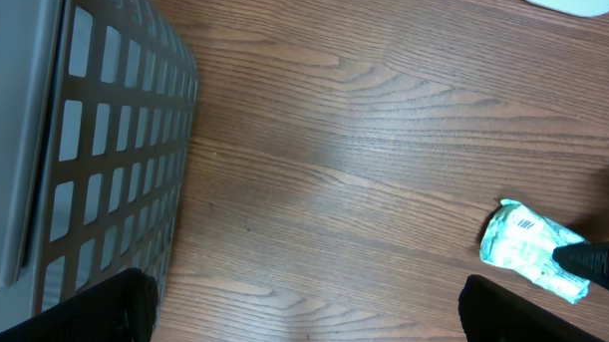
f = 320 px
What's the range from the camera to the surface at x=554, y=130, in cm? 36.5
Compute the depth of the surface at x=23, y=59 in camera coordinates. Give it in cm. 9.2
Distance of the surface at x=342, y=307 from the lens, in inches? 15.6
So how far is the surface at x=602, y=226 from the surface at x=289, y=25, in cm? 43.5
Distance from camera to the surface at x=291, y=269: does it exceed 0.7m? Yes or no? no
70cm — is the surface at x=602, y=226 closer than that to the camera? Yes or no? yes
